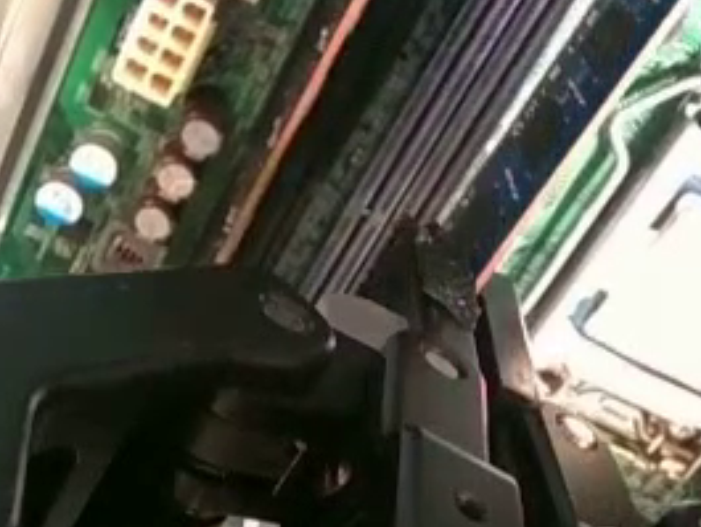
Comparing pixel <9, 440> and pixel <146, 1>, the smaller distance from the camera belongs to pixel <9, 440>.
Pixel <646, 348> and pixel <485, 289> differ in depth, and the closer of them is pixel <485, 289>.
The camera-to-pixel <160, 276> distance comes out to 11 cm.
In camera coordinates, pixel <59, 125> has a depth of 18 cm.
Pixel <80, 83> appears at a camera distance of 18 cm.
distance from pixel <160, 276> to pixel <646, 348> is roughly 12 cm
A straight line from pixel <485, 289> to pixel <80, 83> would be 8 cm long.
